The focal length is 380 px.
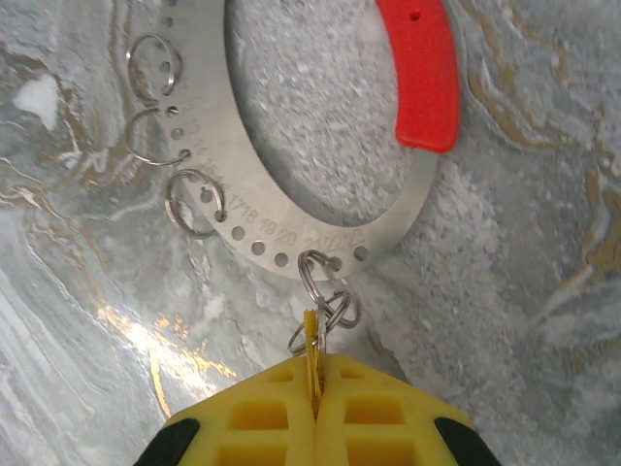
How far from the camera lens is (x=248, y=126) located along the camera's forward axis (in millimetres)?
127

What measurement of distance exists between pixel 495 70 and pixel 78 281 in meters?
0.157

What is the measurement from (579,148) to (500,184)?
24mm

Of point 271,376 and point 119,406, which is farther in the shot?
point 119,406

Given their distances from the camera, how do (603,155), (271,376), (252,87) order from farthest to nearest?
(252,87)
(603,155)
(271,376)

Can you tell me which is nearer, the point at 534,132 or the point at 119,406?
the point at 534,132

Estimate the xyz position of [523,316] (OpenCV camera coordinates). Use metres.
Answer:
(0.061, 0.024, 0.109)

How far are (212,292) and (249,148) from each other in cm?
5.0

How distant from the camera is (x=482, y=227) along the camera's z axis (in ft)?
0.367

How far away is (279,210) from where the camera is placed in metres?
0.124

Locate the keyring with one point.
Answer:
[254,225]

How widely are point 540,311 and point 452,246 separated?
30 millimetres

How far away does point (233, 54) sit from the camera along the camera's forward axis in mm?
129

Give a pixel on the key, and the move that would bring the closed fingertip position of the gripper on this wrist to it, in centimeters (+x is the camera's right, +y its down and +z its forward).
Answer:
[311,340], offset (-0.1, -1.3, -1.4)

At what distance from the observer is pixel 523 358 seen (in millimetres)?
108

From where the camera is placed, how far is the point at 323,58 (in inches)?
4.86

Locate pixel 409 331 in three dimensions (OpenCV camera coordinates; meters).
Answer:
(0.030, 0.030, 0.114)

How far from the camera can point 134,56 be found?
13.6 centimetres

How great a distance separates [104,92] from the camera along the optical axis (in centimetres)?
13.8
